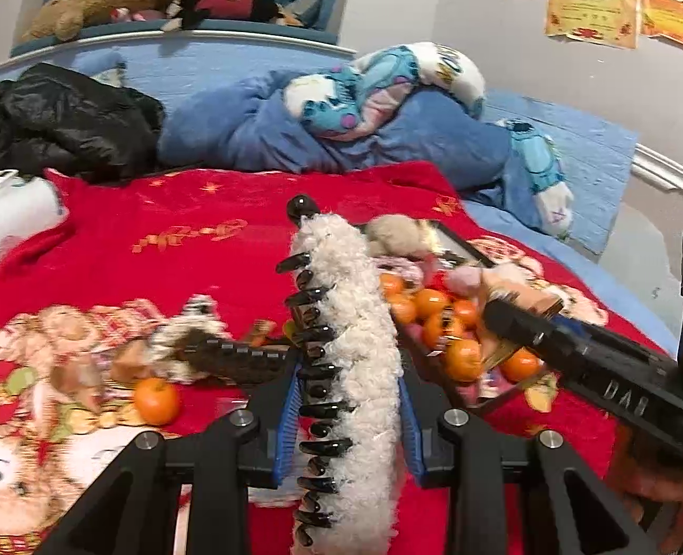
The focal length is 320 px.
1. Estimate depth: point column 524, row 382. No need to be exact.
~0.25 metres
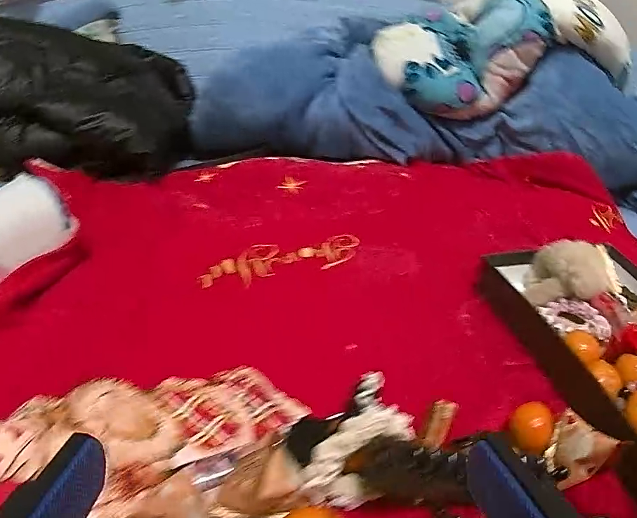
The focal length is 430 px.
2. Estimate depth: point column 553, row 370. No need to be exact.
~0.31 metres
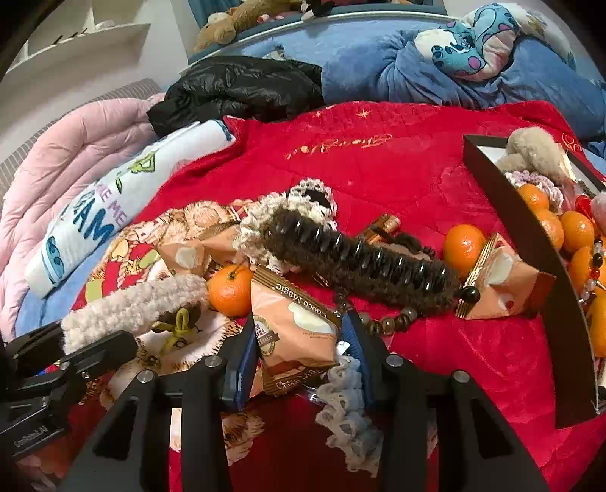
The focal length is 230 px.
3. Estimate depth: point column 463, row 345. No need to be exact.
~0.10 metres
